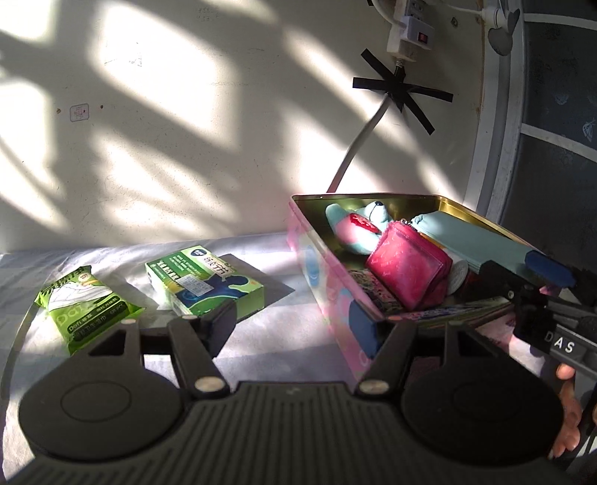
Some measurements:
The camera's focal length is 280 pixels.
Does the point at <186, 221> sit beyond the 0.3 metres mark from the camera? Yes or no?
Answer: yes
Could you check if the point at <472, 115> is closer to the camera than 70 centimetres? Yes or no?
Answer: yes
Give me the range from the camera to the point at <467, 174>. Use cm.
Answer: 53.6 centimetres
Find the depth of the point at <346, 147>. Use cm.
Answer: 43.0 centimetres
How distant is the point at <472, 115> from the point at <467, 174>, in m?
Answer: 0.138 metres
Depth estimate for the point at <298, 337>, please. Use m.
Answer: 0.243 metres
